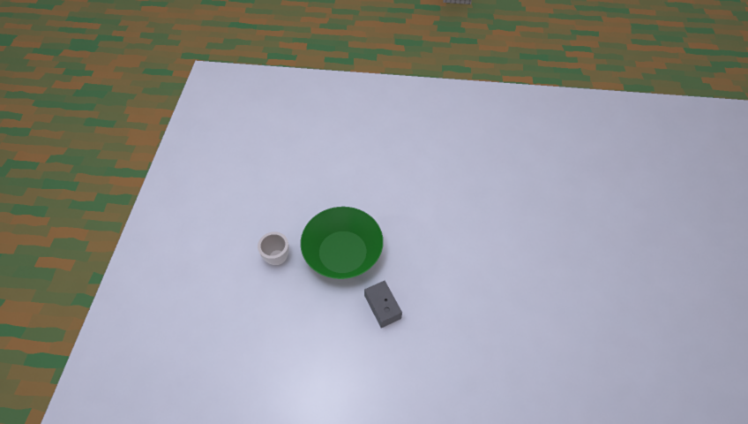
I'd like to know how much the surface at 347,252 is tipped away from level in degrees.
0
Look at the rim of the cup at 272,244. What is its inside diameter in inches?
1.6
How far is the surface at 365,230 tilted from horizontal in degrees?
54
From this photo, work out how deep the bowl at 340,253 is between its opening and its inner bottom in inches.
1.4
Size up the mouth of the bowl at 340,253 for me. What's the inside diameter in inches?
5.2
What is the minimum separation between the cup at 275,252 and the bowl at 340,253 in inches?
0.8
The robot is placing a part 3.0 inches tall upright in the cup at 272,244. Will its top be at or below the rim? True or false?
False
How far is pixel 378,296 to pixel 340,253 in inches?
4.4
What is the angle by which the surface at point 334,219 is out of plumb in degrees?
36
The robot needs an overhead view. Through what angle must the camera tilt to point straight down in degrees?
33
